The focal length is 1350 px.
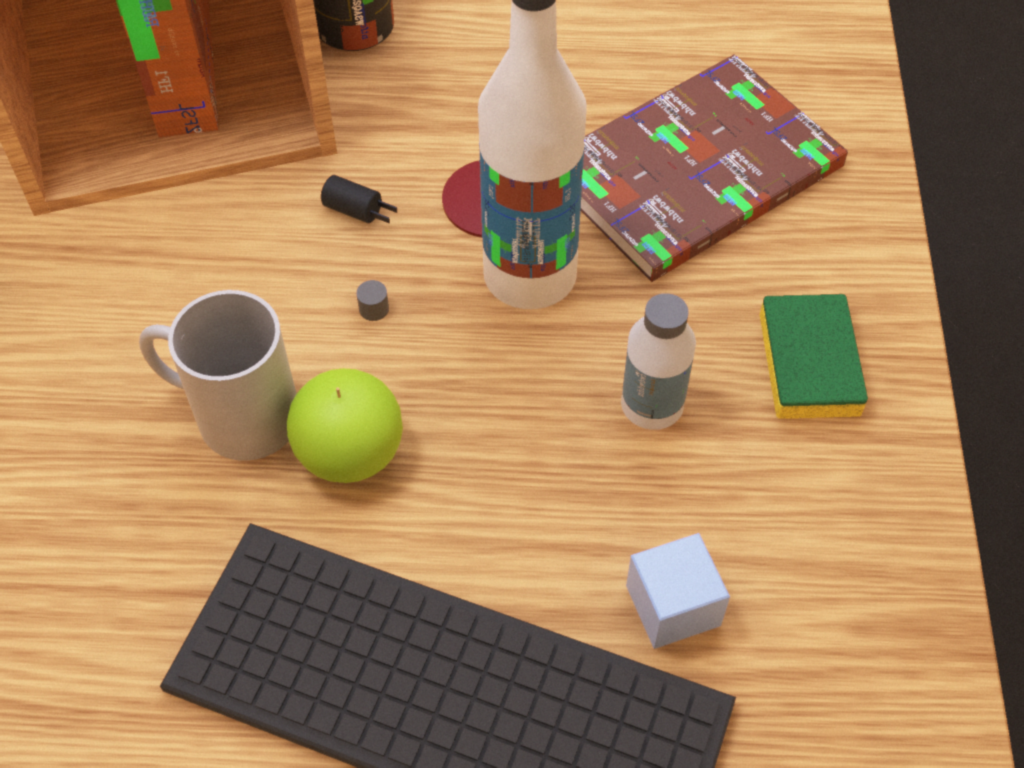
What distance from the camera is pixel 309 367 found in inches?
41.28

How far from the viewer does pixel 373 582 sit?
932 millimetres

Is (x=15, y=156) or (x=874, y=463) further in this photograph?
(x=15, y=156)

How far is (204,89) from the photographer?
112.8 cm

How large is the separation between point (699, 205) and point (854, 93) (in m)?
0.213

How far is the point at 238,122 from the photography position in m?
1.175

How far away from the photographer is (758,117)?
1.169m

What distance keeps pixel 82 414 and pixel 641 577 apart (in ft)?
1.458

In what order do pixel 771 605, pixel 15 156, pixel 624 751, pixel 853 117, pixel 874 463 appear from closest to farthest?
pixel 624 751 < pixel 771 605 < pixel 874 463 < pixel 15 156 < pixel 853 117

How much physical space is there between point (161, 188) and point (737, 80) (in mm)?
510

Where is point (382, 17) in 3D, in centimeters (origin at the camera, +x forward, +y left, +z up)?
(122.3, 11.7, 33.2)

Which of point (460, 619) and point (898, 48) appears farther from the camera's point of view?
point (898, 48)

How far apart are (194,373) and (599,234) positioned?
0.373 m

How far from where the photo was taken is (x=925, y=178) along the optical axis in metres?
2.355

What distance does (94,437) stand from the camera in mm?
1014

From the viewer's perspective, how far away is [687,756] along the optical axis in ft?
2.826

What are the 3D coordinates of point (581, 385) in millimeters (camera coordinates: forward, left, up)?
(1039, -53, -1)
